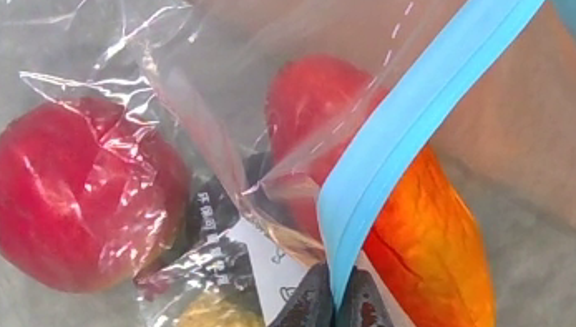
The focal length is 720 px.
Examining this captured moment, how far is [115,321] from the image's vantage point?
30.8 cm

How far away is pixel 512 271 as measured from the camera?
1.114ft

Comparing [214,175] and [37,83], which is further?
[37,83]

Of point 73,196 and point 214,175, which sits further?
point 214,175

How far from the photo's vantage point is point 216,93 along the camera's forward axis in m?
0.334

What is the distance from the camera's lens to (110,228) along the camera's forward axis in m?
0.264

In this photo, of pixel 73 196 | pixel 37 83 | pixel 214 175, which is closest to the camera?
pixel 73 196

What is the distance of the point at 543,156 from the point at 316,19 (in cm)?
12.7

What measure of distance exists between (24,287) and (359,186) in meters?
0.233

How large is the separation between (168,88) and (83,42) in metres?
0.044

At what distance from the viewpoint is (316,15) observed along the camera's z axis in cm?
33.9

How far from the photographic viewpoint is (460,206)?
0.235 metres

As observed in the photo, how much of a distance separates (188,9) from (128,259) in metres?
0.125

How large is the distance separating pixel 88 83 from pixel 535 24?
8.37 inches

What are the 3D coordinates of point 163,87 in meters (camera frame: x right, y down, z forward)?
(-0.054, -0.033, 0.328)

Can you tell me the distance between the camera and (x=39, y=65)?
0.332m

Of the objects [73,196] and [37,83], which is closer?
[73,196]

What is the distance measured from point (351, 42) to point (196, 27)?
0.232 feet

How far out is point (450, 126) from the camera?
33.3 cm

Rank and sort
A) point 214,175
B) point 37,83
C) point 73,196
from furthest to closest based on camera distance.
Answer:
point 37,83 > point 214,175 > point 73,196

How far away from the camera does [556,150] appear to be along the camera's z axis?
1.104ft

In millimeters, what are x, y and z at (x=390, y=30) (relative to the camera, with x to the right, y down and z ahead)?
(49, -62, 337)

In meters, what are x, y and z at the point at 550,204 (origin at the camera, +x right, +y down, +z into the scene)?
(0.126, 0.020, 0.332)
